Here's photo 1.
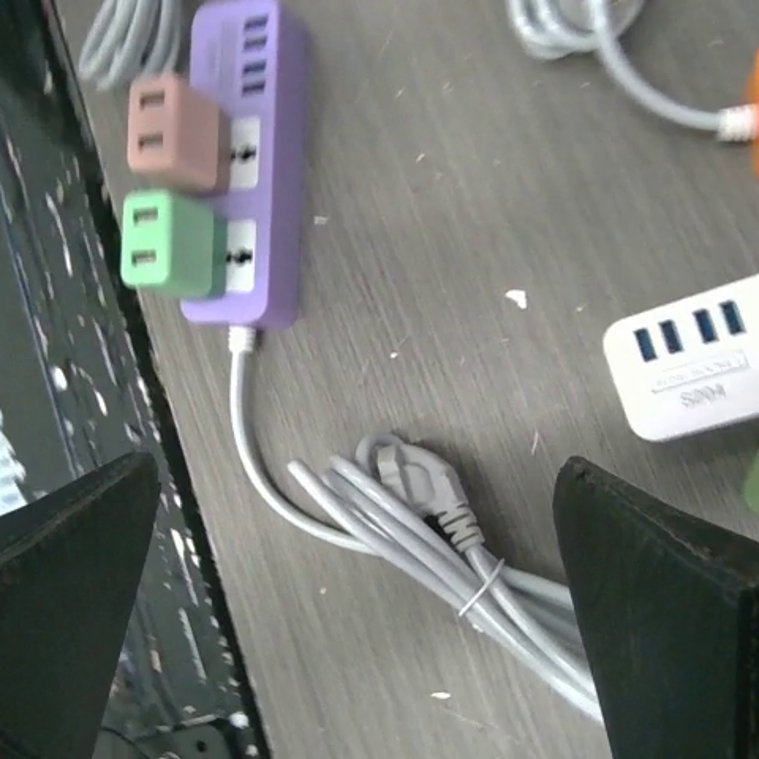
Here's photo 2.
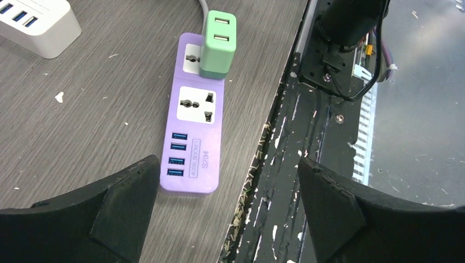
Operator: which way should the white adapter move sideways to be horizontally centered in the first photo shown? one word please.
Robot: Left.
